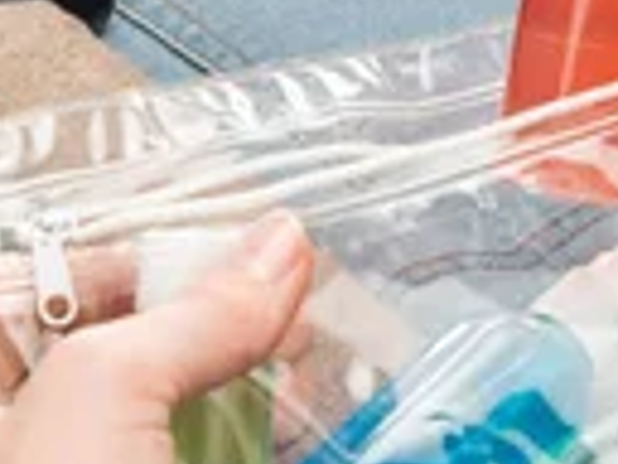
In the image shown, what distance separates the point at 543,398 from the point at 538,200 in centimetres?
6

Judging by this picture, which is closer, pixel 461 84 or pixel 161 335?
pixel 161 335

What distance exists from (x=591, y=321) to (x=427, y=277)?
0.11 feet

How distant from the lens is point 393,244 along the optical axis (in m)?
0.50

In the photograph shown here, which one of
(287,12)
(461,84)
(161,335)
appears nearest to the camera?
(161,335)

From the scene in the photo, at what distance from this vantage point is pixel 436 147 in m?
0.51

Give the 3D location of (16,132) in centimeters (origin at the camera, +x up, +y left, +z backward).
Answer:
(2, 6, -53)

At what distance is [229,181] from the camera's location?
508 millimetres

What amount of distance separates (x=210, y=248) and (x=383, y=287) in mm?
40

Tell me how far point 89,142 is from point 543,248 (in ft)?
0.32

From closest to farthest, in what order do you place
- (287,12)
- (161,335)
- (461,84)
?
(161,335)
(461,84)
(287,12)

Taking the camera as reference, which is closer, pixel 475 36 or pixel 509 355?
pixel 509 355

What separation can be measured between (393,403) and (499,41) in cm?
14

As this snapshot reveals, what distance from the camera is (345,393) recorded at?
47 cm

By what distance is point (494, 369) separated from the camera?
1.55 ft

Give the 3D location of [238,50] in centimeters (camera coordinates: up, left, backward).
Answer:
(5, 2, -74)

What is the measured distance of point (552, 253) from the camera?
1.65 feet

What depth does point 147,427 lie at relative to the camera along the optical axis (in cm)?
43

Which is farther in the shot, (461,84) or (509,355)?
(461,84)

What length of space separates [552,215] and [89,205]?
0.29ft

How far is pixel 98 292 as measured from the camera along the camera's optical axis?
471 millimetres

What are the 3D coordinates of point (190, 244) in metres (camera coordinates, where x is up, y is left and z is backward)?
(0.00, 0.02, -0.48)

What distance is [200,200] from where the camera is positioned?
0.50 meters
